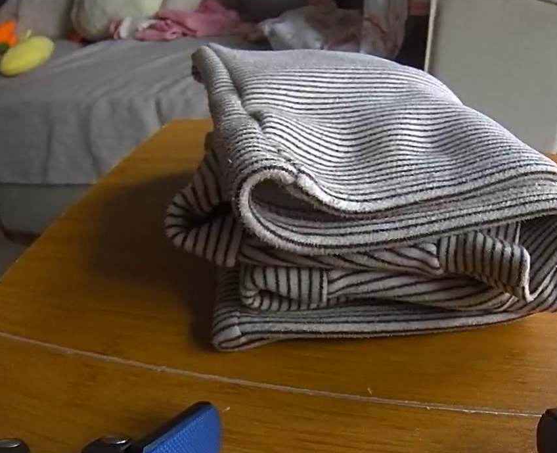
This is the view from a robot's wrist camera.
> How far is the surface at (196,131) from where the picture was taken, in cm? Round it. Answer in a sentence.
The range from the camera to the surface at (196,131) is 40 centimetres.
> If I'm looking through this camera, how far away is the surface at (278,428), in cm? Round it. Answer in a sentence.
From the lens, the surface at (278,428) is about 16 centimetres away.
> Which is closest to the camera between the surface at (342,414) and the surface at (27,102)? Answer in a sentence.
Comparing the surface at (342,414) with the surface at (27,102), the nearer to the camera is the surface at (342,414).
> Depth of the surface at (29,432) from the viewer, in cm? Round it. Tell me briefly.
The depth of the surface at (29,432) is 16 centimetres.
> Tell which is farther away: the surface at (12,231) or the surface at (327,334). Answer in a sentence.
Between the surface at (12,231) and the surface at (327,334), the object deeper in the scene is the surface at (12,231).
